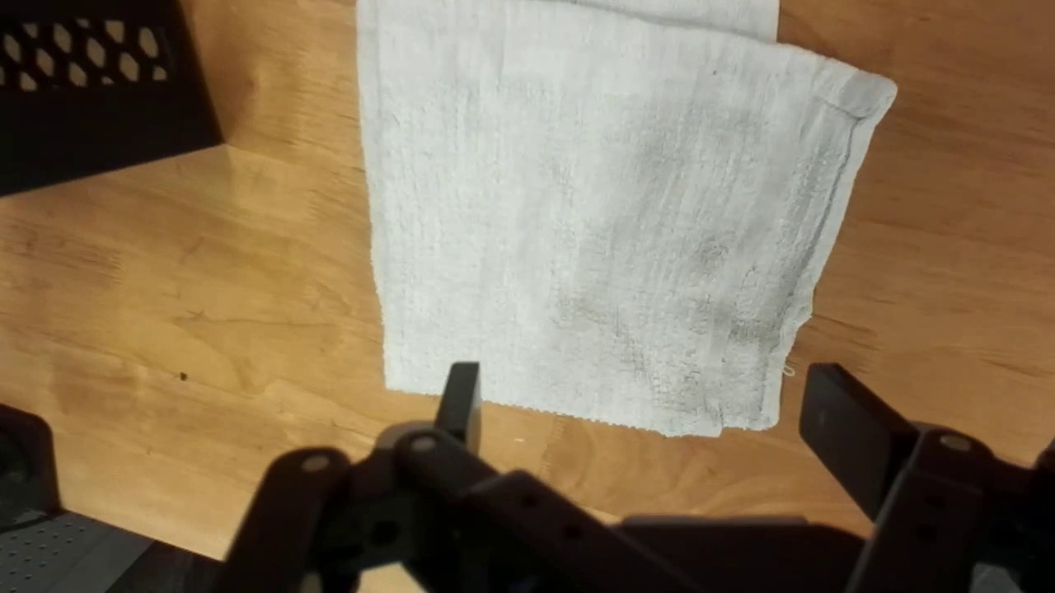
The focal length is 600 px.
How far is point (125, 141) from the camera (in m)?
0.250
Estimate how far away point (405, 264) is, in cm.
31.0
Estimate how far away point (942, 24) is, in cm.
23.4
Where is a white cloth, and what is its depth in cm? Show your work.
Pixel: (613, 153)
Endpoints: (372, 217), (841, 217)
Span in the image = 841 - 372 = 469 px
Actual span ~ 22.1 cm
Distance = focal length * actual span / span in the image = 600 * 22.1 / 469 = 28.3 cm
